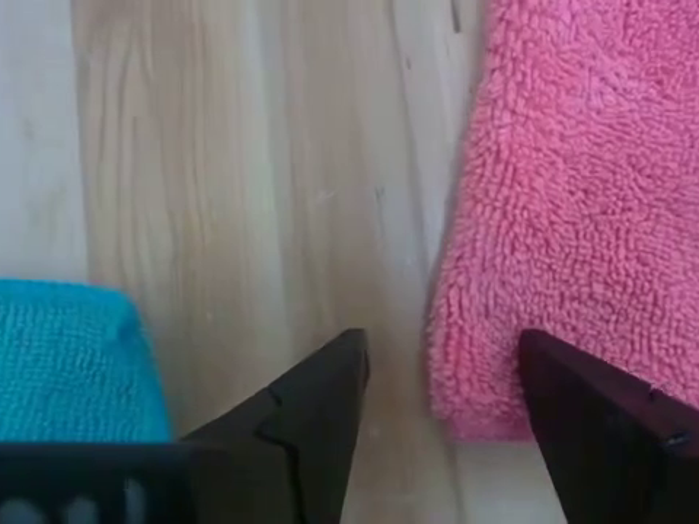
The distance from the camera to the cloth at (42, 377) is 0.090 m.
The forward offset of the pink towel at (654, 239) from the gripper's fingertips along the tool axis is 0.010 m.
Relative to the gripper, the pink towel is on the right.
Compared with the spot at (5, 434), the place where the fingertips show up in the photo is higher.
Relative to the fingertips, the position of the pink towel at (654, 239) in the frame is higher.
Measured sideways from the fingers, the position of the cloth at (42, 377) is 0.079 m left.
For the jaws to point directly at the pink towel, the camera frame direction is up.
